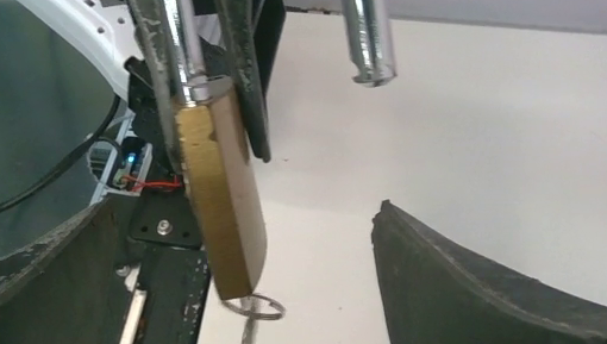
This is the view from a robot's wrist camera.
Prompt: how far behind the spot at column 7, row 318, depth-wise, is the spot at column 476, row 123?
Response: roughly 48.9 centimeters

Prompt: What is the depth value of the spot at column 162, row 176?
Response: roughly 49.8 centimeters

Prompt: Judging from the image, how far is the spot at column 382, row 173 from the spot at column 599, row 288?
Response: roughly 20.7 centimeters

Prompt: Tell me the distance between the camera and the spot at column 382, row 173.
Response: roughly 52.3 centimeters

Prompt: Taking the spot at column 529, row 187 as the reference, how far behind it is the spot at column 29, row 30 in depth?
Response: roughly 10.3 centimeters

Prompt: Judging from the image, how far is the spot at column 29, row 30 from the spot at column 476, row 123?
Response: roughly 55.5 centimeters

